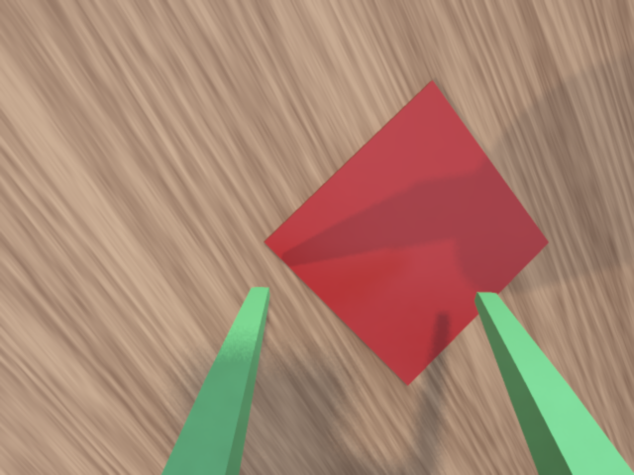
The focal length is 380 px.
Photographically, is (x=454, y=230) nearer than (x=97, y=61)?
No

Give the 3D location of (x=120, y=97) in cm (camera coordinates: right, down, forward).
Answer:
(-6.9, -4.9, 13.5)

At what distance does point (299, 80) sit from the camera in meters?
0.148

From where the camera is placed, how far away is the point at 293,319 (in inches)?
6.41

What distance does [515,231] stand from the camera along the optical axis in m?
0.178

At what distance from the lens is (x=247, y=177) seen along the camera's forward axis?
0.489ft

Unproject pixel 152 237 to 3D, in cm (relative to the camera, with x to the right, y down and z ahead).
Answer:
(-6.2, 0.0, 14.5)

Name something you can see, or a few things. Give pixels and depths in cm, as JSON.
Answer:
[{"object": "tile", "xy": [410, 235], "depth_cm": 16.6}]

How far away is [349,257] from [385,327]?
0.037 meters

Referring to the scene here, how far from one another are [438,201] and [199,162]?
3.93 inches

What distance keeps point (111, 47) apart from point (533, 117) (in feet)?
0.568

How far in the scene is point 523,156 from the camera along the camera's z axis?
17.5 cm

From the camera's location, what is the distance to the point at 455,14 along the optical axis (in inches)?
6.20

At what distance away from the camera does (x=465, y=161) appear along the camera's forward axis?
6.55 inches

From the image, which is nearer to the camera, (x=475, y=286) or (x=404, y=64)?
(x=404, y=64)

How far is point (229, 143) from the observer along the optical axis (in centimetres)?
14.6

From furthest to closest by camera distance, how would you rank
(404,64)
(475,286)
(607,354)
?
1. (607,354)
2. (475,286)
3. (404,64)

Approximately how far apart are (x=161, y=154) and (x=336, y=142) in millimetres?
67
